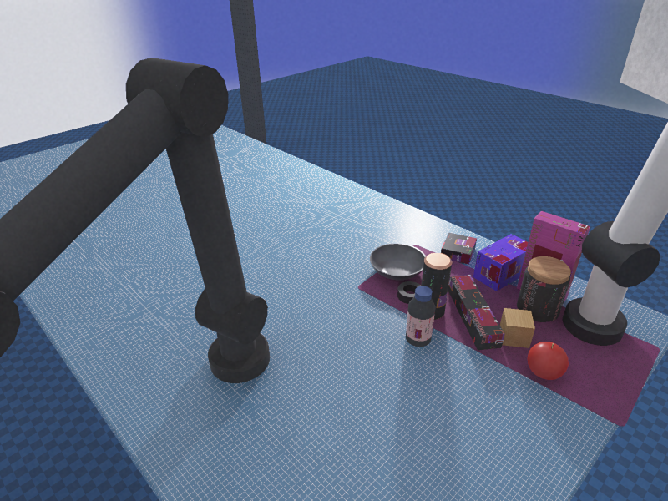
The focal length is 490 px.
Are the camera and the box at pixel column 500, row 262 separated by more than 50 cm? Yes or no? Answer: yes
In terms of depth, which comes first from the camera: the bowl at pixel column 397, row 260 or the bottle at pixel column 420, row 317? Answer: bottle
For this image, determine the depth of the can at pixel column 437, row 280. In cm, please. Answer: 92.8
